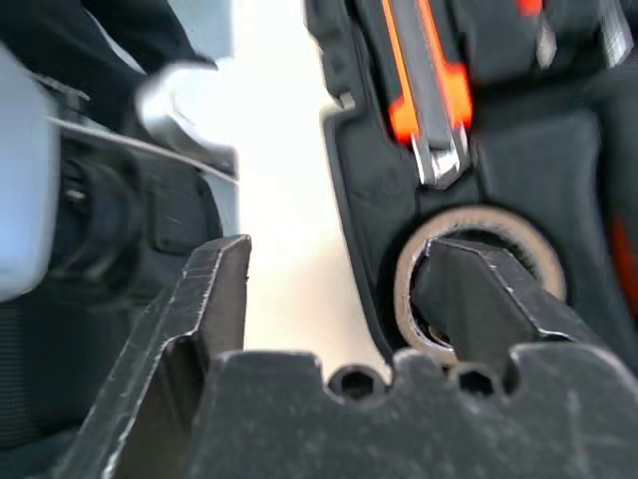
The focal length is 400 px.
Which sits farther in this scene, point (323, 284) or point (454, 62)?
point (323, 284)

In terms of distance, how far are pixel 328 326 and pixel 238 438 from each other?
0.357 ft

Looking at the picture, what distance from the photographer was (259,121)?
18.1cm

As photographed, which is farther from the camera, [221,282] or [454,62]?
[454,62]

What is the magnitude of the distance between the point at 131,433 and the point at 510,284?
2.66 inches

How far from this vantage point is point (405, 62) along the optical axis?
0.123m

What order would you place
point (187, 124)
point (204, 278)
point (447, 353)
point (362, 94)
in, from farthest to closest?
1. point (187, 124)
2. point (362, 94)
3. point (447, 353)
4. point (204, 278)

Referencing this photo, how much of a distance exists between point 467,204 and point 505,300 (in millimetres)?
56

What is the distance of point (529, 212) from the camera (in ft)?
0.379

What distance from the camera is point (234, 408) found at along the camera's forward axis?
0.166 feet

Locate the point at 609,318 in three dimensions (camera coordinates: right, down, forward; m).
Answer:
(0.079, 0.022, 0.105)

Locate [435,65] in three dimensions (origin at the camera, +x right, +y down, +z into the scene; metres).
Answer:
(0.038, -0.052, 0.122)

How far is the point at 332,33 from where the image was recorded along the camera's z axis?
135 millimetres

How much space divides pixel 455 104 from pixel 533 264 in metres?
0.053

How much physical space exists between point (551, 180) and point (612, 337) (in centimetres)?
4.6

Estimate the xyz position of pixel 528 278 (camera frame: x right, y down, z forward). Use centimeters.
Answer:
(4.2, 0.8, 7.6)

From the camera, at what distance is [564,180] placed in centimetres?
11.3

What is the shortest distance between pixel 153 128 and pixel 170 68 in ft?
0.190

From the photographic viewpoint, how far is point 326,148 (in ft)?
0.423

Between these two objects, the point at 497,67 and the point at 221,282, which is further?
the point at 497,67

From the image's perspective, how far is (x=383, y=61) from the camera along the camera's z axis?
0.126 meters

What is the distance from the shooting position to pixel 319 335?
155 mm

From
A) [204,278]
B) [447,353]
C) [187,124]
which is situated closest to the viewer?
[204,278]
